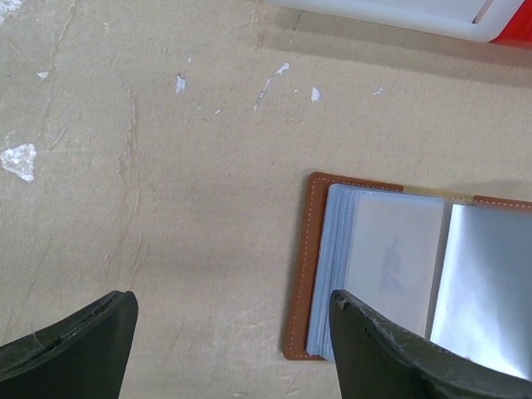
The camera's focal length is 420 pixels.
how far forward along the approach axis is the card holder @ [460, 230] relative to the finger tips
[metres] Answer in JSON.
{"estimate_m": 0.075}
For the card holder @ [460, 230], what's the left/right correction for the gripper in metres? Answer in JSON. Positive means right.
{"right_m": 0.125}
